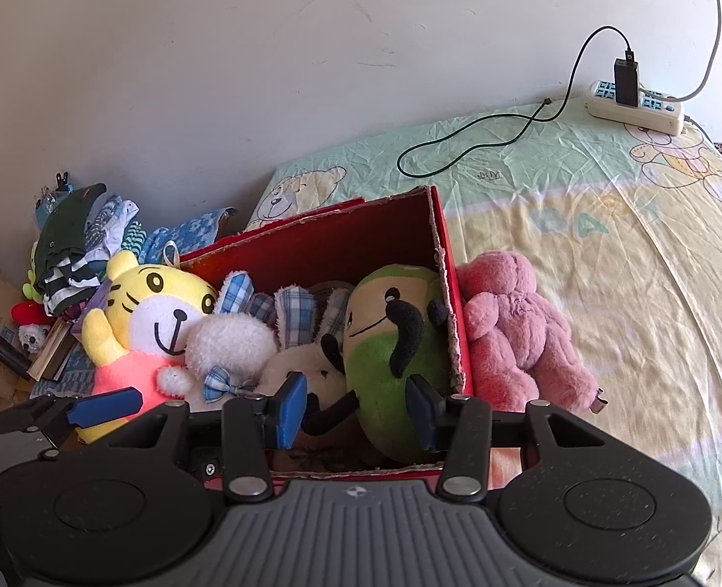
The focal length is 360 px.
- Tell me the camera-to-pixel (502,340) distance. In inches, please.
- approx. 9.4 inches
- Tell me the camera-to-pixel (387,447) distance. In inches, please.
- approx. 6.9 inches
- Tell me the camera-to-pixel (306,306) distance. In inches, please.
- approx. 10.5 inches
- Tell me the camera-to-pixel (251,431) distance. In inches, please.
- approx. 3.0 inches
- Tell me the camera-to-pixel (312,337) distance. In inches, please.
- approx. 10.3 inches
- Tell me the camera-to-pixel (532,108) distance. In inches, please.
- approx. 19.9 inches
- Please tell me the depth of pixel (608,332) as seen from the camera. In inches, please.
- approx. 10.0 inches
